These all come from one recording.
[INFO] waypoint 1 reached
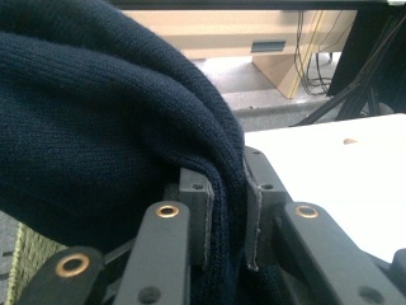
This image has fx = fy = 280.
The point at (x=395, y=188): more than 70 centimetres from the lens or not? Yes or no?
No

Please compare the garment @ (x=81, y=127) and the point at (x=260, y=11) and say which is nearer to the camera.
garment @ (x=81, y=127)

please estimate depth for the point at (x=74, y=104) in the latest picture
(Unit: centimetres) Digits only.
8.3

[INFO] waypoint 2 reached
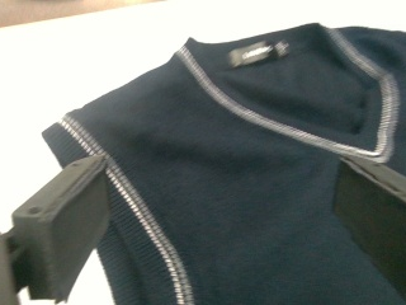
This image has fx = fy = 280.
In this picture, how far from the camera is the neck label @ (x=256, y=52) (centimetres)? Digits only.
27.6

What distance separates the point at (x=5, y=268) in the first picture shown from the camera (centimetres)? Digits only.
95.2

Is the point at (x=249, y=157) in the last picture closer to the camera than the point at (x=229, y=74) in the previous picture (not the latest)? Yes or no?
Yes

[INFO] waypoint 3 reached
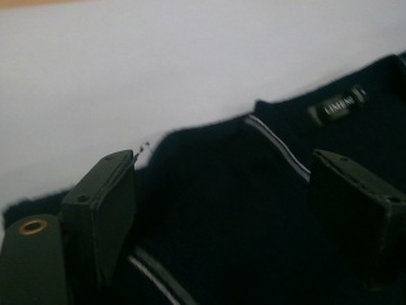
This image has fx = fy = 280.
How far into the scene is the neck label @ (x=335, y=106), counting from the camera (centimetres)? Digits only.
22.7

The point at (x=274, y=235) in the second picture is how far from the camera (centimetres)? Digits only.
16.9

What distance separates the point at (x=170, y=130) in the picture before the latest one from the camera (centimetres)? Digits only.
20.3

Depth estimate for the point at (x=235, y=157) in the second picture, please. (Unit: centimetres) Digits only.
19.5

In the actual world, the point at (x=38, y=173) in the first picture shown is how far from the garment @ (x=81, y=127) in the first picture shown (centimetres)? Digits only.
1.9

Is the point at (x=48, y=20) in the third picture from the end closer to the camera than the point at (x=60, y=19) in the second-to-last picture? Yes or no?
Yes

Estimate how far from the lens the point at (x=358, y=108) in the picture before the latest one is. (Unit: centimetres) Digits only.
24.5

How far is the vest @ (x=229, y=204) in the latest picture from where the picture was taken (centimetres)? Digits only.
16.7

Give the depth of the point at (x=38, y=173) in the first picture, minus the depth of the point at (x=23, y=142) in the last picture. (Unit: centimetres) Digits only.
-7.9

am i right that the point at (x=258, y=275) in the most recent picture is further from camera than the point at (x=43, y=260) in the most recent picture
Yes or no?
Yes

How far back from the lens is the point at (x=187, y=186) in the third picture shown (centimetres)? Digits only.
16.7

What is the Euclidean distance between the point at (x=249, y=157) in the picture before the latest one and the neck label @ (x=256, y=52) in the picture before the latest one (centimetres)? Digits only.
13.1

